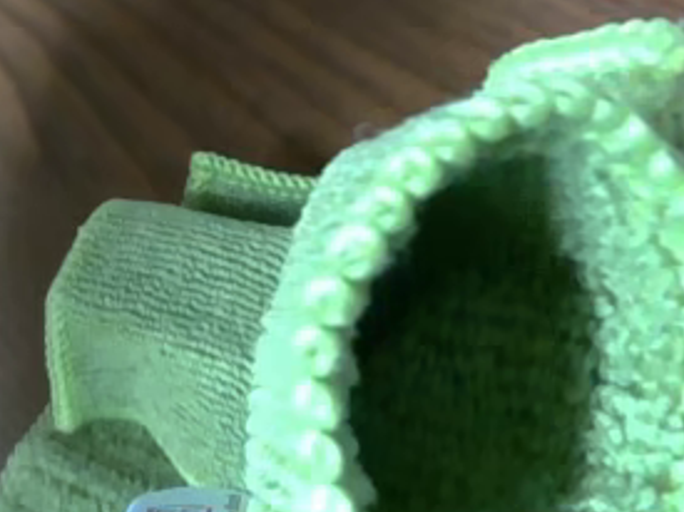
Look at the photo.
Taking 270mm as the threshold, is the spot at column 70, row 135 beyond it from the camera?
no
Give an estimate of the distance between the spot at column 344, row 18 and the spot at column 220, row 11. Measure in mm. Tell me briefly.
The distance is about 34mm.
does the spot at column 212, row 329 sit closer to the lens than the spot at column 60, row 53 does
yes
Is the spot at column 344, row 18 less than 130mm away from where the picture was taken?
no
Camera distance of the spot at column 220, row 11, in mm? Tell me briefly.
About 209mm.
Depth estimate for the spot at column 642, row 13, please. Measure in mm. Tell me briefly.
The spot at column 642, row 13 sits about 176mm away.
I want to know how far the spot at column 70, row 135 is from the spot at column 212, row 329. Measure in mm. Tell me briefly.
I'd say 92mm.
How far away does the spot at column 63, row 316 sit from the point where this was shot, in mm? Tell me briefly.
About 156mm from the camera.
